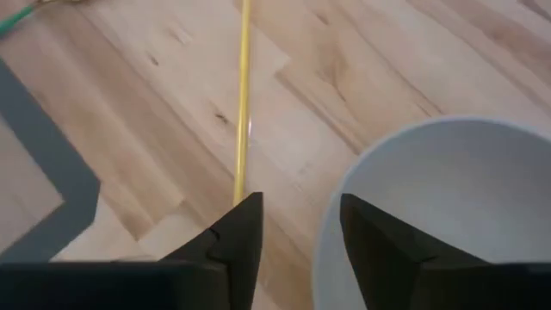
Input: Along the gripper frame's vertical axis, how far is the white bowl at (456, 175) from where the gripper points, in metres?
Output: 0.030 down
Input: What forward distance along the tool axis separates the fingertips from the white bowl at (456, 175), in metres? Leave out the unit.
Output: 0.095
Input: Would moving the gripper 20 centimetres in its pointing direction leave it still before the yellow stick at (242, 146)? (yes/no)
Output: no
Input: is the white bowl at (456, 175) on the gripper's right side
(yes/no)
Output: yes
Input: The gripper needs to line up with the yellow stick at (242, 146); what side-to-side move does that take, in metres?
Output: 0.037 left
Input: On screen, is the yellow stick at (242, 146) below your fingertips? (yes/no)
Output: no
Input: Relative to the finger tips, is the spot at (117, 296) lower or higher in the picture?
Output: lower
